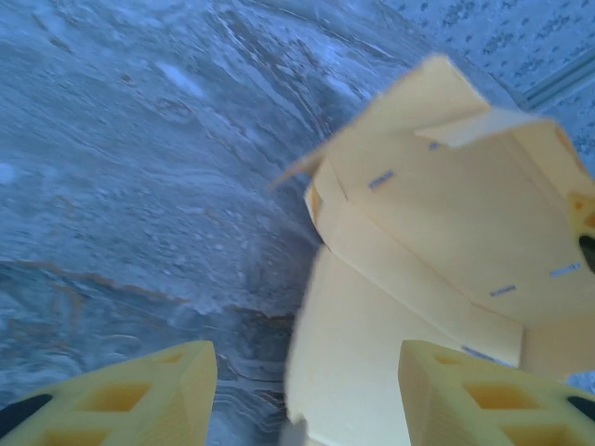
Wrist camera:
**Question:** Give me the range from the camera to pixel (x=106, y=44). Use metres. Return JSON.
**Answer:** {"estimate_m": 0.207}

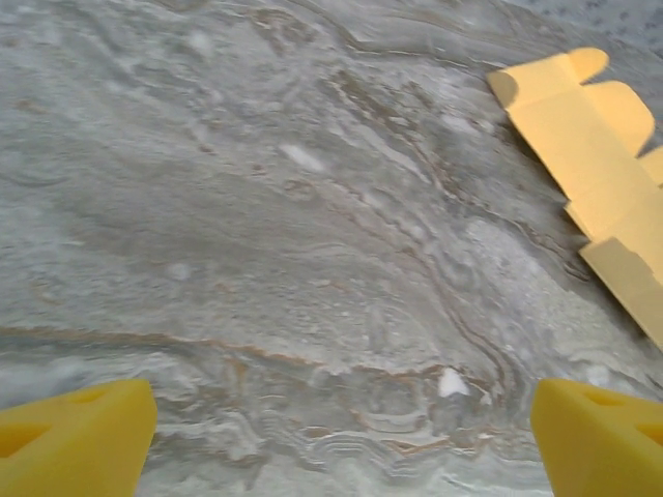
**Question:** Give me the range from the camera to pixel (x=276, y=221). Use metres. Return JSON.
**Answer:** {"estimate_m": 0.257}

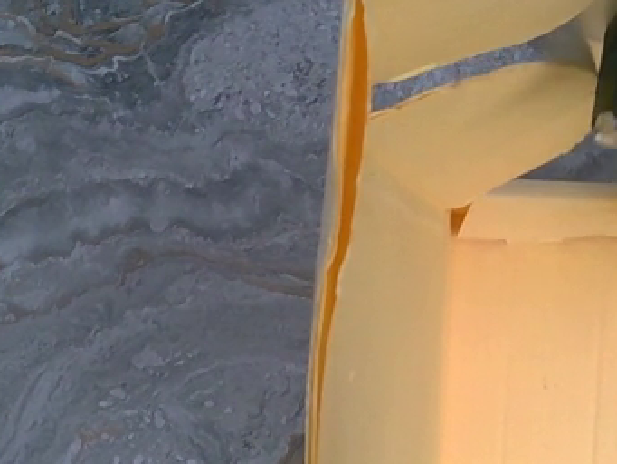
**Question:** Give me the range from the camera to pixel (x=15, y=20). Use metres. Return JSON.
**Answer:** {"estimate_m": 0.256}

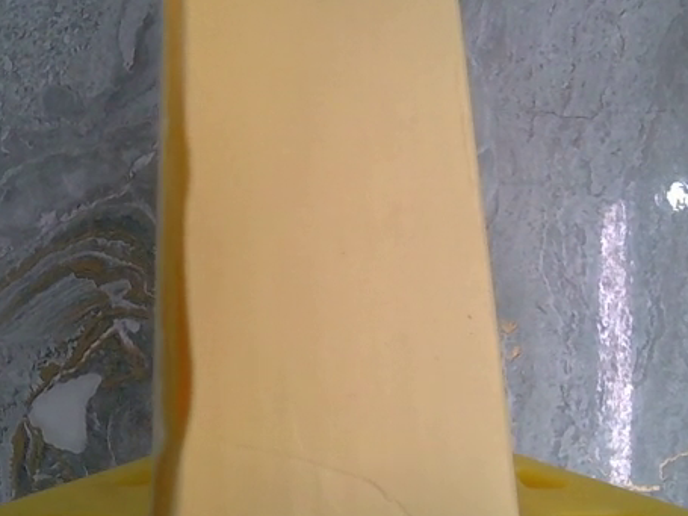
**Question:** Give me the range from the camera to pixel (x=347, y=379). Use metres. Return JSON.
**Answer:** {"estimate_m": 0.063}

